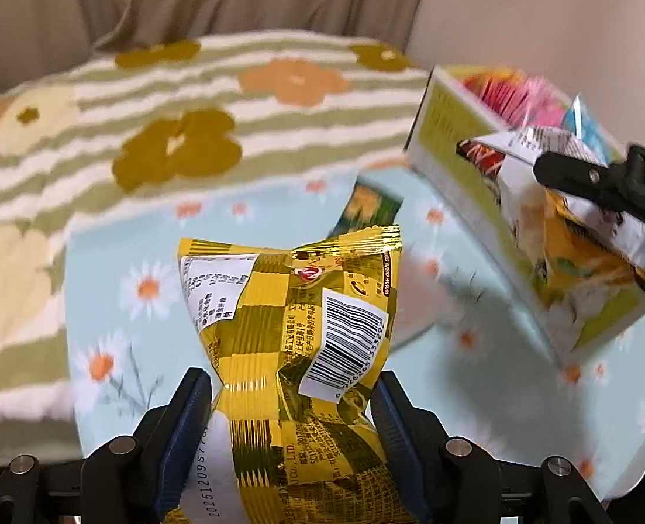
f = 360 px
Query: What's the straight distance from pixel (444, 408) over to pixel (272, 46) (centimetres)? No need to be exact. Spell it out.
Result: one hundred eleven centimetres
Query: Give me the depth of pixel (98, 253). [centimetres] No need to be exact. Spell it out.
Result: twenty-seven centimetres
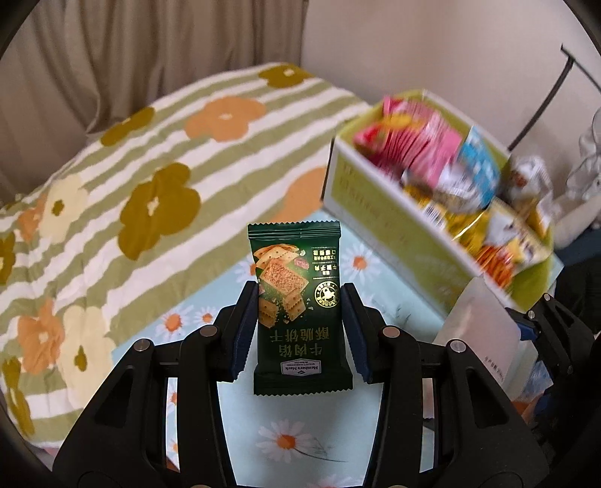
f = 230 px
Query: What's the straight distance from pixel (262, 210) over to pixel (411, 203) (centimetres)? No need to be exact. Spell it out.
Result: thirty-nine centimetres
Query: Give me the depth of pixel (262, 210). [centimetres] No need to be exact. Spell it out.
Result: fifty-four centimetres
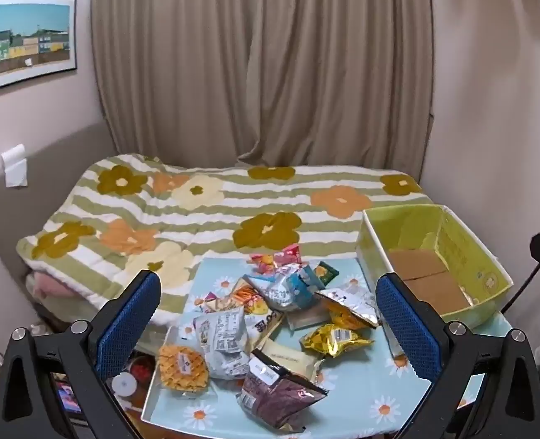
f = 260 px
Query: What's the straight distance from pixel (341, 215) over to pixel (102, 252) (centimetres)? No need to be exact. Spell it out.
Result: ninety-nine centimetres
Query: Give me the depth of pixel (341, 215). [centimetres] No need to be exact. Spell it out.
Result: one hundred ten centimetres
